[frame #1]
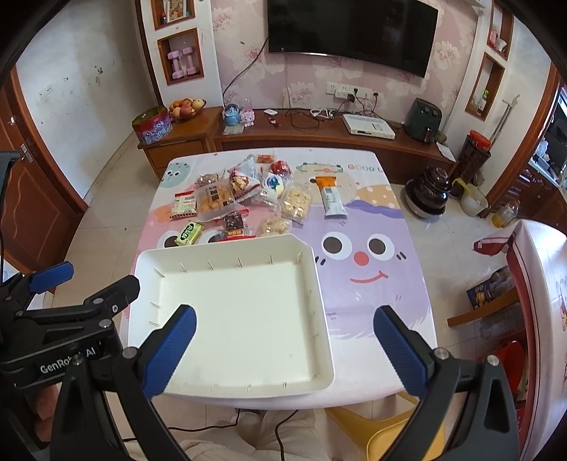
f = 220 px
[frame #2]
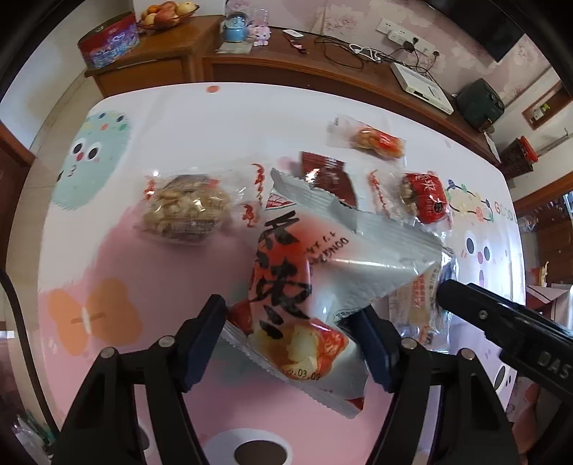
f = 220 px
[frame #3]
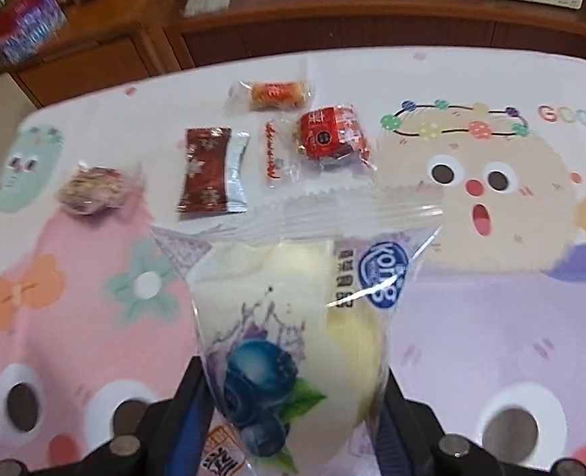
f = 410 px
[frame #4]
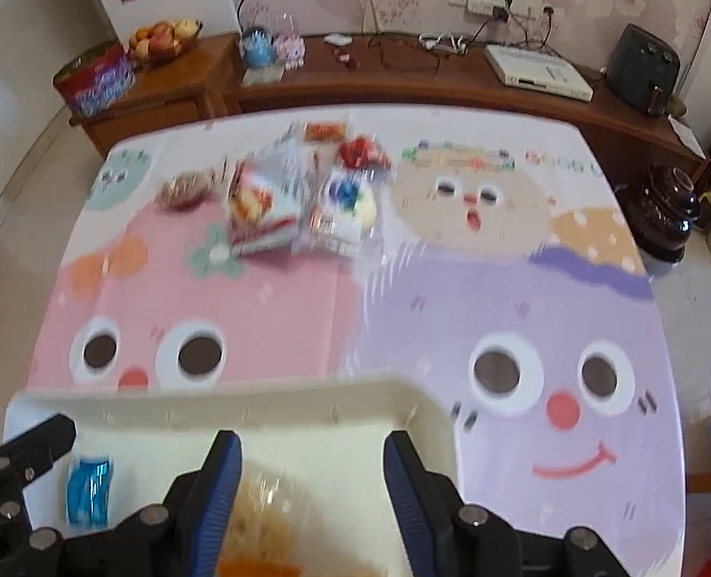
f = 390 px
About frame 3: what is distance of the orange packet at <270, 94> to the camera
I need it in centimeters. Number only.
33
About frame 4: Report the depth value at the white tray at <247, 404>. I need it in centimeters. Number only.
23
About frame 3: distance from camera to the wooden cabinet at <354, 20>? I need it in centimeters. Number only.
94
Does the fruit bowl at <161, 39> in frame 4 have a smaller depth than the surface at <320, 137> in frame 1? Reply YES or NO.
YES
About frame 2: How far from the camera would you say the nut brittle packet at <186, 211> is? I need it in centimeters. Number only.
12
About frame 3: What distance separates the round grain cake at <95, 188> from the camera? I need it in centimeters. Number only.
30
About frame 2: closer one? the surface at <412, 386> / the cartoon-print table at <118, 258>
surface at <412, 386>
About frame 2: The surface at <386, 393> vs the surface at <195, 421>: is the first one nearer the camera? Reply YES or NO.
NO
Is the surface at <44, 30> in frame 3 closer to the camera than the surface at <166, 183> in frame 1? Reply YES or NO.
NO
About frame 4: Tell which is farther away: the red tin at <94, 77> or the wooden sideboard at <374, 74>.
wooden sideboard
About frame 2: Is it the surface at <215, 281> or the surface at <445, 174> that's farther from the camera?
surface at <445, 174>
